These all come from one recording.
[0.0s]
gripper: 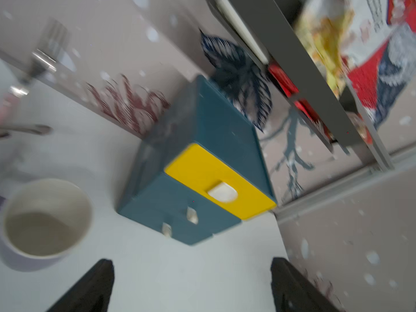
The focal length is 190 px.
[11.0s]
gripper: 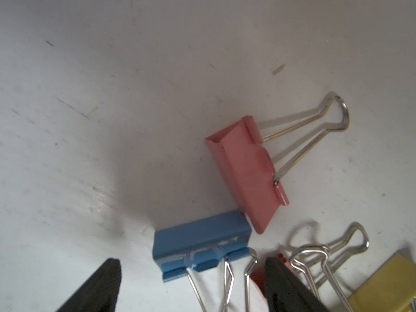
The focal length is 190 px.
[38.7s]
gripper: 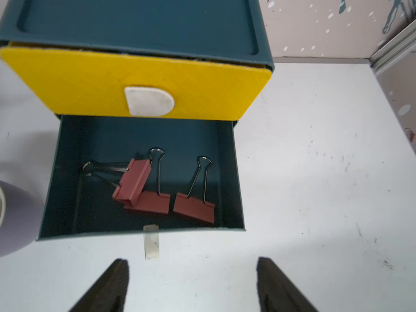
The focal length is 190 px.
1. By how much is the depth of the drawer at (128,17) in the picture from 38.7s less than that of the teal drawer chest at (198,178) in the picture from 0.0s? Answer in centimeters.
14.5
